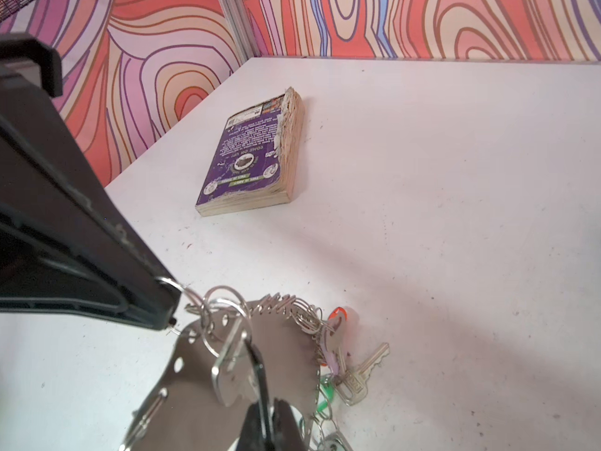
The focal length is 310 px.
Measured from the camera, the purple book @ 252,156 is 42.0 centimeters away.
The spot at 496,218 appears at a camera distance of 29.6 centimeters.
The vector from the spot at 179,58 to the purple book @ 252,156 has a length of 37.9 centimeters.
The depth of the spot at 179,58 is 64.3 centimeters.
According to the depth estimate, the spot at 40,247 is 8.0 centimeters from the camera.
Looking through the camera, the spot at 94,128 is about 56.2 centimeters away.
